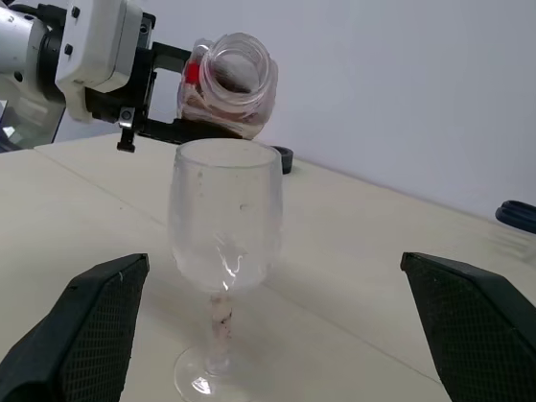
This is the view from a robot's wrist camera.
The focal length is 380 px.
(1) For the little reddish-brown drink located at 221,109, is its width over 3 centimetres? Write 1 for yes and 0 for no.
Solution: 1
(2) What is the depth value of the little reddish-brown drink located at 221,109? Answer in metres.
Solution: The camera is 0.221 metres from the little reddish-brown drink located at 221,109.
